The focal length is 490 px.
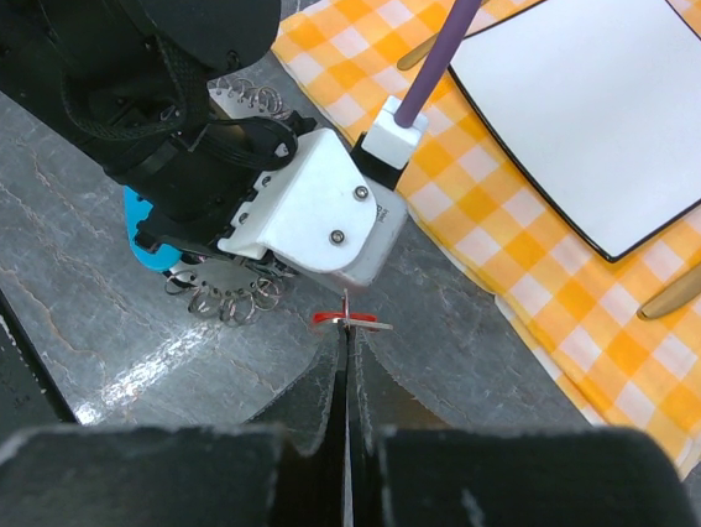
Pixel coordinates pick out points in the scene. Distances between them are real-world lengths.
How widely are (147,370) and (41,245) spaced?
0.410 ft

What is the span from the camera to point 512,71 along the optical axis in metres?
0.391

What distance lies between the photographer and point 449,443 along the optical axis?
0.108 ft

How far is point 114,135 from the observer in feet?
0.584

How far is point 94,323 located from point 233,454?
350 mm

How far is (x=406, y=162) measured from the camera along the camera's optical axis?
0.180 metres

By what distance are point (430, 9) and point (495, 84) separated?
101 mm

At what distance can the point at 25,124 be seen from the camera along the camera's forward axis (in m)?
0.382

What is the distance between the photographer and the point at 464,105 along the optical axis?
0.396m

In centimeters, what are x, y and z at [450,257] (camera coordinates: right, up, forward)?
(7.4, 0.4, 35.7)

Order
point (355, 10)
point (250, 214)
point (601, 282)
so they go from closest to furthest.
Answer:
point (250, 214)
point (601, 282)
point (355, 10)

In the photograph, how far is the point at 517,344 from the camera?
1.122ft

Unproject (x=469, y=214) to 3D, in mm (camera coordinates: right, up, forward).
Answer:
(89, 37, 363)

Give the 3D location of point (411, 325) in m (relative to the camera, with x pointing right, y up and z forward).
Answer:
(0.043, -0.044, 0.343)

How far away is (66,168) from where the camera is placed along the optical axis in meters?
0.371

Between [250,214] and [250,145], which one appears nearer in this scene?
[250,214]

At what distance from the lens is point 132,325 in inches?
13.25

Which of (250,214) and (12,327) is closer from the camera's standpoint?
(250,214)

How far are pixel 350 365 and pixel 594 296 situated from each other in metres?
0.297

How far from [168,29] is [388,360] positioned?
0.257m

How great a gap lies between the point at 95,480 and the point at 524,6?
1.632 feet

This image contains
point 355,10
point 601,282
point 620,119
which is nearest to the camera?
point 601,282

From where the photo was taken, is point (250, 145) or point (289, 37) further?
point (289, 37)
